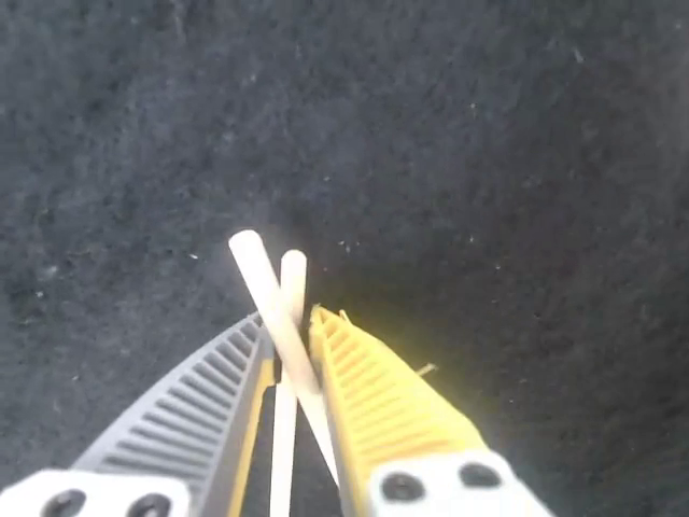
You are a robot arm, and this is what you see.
**Which one is closer up, point (199, 309) or point (492, 470)? Reply in plain English.**
It's point (492, 470).

**Pick the nearer of point (51, 320) and point (452, 453). Reply in plain English.**
Point (452, 453), it seems.

**Less than 7 inches from the camera: is that where point (257, 156) is? Answer yes or no.**
Yes

**How much distance separates the camera from point (467, 124)? Reply in plain English.**
4.3 inches.

**Give me the range from the camera to point (109, 493). Reply in plain English.**
The depth is 2.7 inches.

